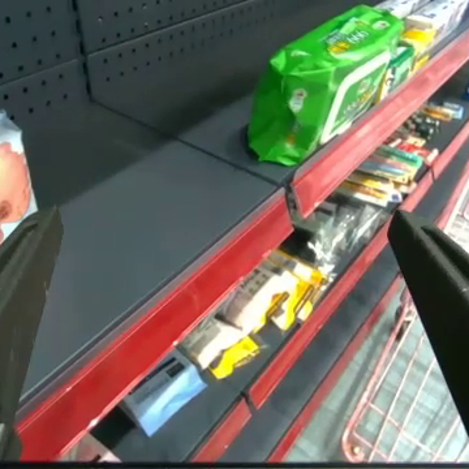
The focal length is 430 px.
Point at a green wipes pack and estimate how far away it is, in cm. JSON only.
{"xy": [325, 73], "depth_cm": 35.7}
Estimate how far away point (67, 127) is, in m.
0.487
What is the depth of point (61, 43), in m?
0.486
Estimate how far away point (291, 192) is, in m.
0.407
